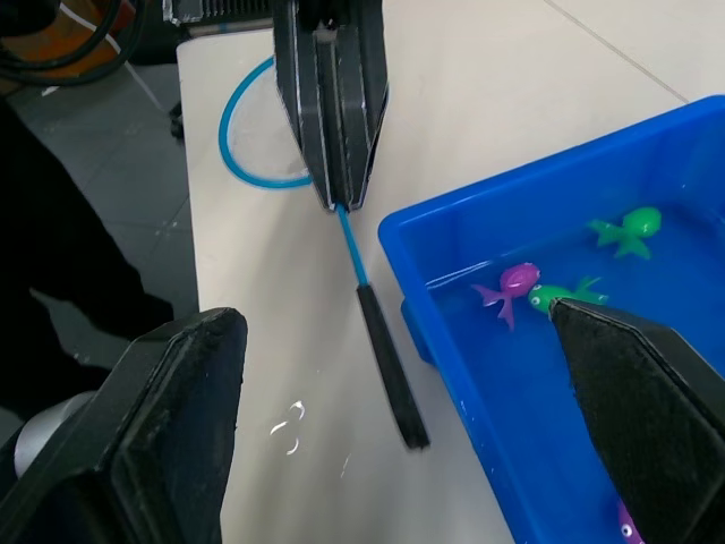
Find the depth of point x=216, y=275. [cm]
33.4 centimetres

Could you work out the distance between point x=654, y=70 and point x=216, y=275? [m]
0.391 metres

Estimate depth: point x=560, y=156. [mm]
224 millimetres

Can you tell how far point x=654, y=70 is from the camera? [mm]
363 millimetres

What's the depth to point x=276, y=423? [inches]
10.1 inches

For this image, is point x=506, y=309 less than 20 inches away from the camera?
yes

